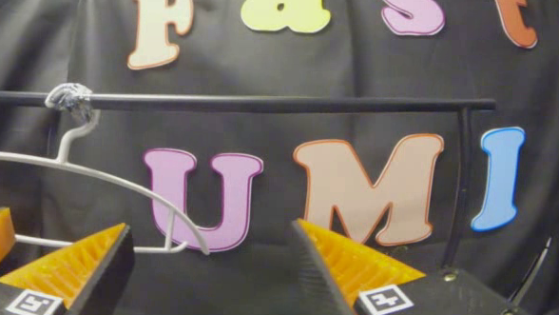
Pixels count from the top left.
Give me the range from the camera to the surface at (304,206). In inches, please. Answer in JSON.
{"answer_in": 26.0}
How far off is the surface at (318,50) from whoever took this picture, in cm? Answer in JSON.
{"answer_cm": 68.3}
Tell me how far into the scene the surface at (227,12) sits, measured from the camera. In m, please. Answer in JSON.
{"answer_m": 0.713}
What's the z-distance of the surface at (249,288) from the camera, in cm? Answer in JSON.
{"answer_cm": 66.6}
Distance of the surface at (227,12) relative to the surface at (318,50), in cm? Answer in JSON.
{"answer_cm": 27.6}
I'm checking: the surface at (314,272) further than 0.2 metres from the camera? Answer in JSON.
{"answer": false}
